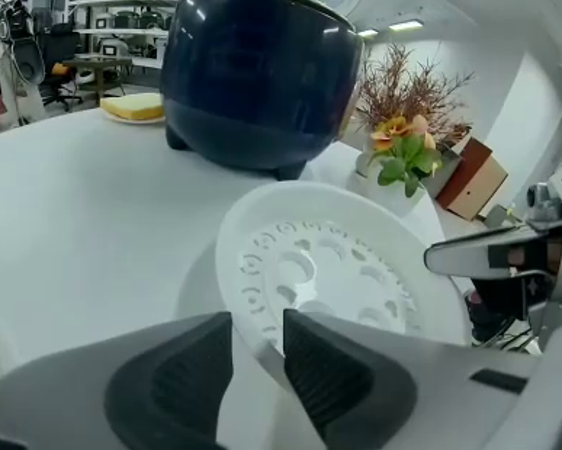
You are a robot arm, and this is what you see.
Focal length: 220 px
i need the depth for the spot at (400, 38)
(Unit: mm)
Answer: That's 3790 millimetres.
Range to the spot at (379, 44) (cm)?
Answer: Estimated at 441.3 centimetres.
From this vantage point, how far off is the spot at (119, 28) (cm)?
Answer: Somewhere near 166.1 centimetres.
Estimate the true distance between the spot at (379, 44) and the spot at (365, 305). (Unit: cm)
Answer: 680.0 centimetres or so.
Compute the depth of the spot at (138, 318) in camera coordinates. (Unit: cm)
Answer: The spot at (138, 318) sits about 12.5 centimetres away.
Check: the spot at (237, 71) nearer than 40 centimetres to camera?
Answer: Yes.
